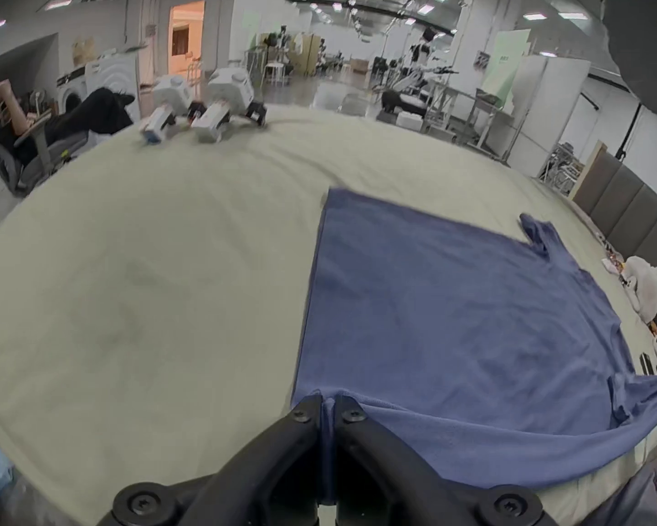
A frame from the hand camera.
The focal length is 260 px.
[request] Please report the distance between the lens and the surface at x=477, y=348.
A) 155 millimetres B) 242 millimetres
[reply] B
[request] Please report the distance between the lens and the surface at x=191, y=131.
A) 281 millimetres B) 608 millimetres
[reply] B
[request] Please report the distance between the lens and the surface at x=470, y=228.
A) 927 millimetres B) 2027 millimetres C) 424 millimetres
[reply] C
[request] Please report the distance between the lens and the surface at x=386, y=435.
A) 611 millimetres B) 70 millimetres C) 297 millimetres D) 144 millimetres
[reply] B
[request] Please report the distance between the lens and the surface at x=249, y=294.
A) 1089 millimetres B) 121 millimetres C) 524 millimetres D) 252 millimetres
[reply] D
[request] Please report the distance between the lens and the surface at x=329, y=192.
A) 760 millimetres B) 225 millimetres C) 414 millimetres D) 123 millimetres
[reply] C
